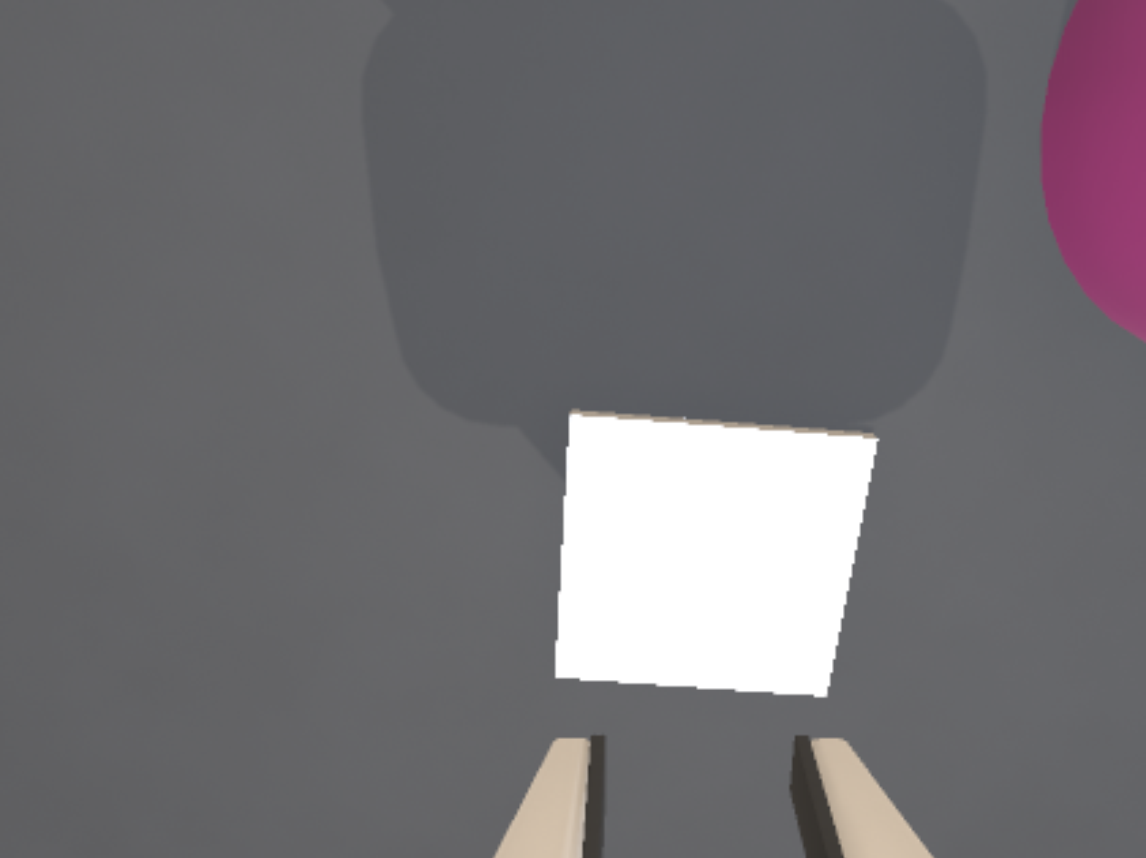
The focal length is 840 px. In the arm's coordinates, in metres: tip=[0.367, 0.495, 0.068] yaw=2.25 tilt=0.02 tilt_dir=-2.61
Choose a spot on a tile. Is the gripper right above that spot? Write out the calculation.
Tile: pixel (709, 551)
Going straight down, the gripper lands at: (678, 579)
Offset right in the image ≈ 0.006 m
Offset up in the image ≈ 0.006 m
Image right, in the arm's axes = (cos(yaw), sin(yaw)) = (cos(2.25), sin(2.25)) = (-0.628, 0.778)
Image up, in the arm's axes = (-sin(yaw), cos(yaw)) = (-0.778, -0.628)
Move = offset right · image right + offset up · image up = 0.006 · (-0.628, 0.778) + 0.006 · (-0.778, -0.628) = (-0.008, 0.001) m
New position = tip + move = (0.367, 0.495) + (-0.008, 0.001) = (0.359, 0.496) m
Length of the move = √((-0.008)² + 0.001²) = 0.008 m
Lined up (within 0.02 m)? 0.008 < 0.02, so yes
